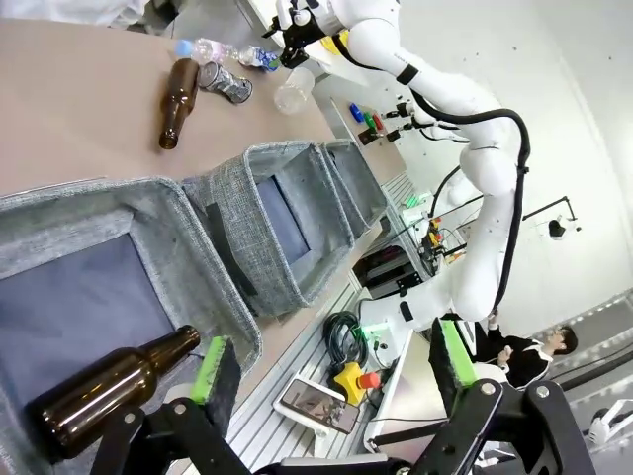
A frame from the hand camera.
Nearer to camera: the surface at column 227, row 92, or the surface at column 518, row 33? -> the surface at column 227, row 92
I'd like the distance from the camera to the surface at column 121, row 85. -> about 43 centimeters
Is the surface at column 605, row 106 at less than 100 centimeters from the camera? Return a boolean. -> false
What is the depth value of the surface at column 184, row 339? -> about 34 centimeters
